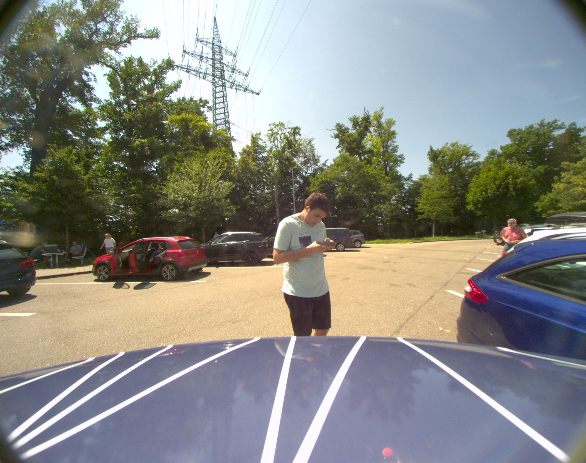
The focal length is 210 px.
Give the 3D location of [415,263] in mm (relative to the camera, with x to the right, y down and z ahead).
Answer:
(5682, 1390, 9651)

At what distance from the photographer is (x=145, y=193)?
825 inches

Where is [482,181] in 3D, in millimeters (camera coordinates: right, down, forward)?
(23815, -6661, 26041)

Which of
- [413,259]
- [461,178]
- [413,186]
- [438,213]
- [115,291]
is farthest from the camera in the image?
[461,178]

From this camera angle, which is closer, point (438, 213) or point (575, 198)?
point (575, 198)

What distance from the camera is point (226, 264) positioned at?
11.1 metres

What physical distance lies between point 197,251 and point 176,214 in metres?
9.89

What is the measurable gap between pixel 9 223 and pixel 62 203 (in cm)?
1108

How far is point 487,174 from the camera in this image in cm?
2527

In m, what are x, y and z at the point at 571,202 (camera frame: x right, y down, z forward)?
(20.25, -2.25, 15.03)

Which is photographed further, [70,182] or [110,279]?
[70,182]

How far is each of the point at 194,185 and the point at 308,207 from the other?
1475cm

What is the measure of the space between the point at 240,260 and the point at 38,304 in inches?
232

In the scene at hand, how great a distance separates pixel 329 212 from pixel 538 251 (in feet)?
79.2

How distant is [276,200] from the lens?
25.6m

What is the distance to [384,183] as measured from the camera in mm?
29888

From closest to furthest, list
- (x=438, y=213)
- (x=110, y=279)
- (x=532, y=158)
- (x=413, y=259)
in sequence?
(x=110, y=279), (x=413, y=259), (x=438, y=213), (x=532, y=158)

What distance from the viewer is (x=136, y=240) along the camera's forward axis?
2031 centimetres

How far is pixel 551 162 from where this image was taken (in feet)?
143

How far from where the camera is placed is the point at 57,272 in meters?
9.29

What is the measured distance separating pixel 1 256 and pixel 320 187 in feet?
84.5

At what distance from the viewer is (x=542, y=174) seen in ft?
142

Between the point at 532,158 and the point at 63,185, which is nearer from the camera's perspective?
the point at 63,185
